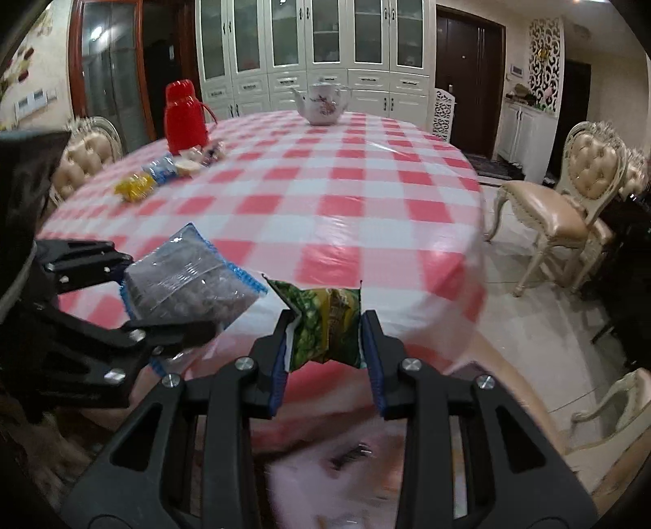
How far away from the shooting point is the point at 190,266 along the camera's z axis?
13.4 centimetres

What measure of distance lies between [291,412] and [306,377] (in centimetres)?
4.1

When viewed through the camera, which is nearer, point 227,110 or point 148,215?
point 148,215

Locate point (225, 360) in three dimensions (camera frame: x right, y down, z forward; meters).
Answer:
(-0.076, 0.077, 0.160)

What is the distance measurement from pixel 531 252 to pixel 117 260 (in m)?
1.96

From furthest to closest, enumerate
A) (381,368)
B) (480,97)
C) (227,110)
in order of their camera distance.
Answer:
(480,97) > (227,110) > (381,368)

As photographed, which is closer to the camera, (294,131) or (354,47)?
(294,131)

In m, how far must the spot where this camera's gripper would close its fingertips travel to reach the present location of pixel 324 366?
0.05

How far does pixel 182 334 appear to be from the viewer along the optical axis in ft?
0.34

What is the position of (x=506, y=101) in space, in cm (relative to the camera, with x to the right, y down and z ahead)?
(237.4, -204.1, 223.4)

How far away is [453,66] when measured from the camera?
7.255 feet

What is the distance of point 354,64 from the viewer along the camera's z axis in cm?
178.9

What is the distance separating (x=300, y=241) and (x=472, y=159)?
10.787ft

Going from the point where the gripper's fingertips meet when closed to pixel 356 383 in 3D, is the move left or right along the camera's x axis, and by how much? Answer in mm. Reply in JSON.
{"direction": "right", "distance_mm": 22}

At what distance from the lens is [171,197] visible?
381 mm

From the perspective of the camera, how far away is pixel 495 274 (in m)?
1.20

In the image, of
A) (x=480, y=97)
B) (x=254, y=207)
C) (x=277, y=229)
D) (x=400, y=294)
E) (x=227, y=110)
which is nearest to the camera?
(x=400, y=294)

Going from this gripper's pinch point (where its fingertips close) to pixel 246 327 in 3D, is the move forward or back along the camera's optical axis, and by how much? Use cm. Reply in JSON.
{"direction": "forward", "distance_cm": 5.4}

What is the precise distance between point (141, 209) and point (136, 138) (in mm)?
2006

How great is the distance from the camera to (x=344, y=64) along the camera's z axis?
5.893 ft

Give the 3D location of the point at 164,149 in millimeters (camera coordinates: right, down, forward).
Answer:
(-619, -393, 732)

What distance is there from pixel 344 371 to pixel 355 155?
1.380 ft

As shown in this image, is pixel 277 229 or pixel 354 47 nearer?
pixel 277 229

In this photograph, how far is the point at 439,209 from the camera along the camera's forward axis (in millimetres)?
308

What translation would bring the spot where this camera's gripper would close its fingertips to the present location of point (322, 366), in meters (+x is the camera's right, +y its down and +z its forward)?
(-0.006, 0.041, 0.033)

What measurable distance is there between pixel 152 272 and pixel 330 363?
13.1 cm

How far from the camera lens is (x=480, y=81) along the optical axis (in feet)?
7.38
